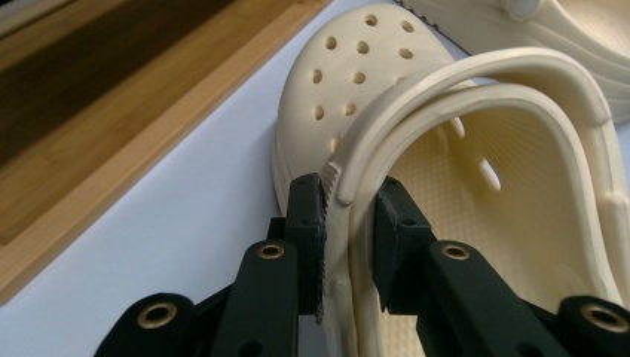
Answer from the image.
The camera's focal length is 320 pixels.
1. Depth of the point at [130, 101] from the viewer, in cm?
23
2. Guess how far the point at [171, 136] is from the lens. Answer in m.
0.21
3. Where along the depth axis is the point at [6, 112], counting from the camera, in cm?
23
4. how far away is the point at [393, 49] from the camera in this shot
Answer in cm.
15
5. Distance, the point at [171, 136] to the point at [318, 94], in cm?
12
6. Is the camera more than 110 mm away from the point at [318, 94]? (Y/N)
Y
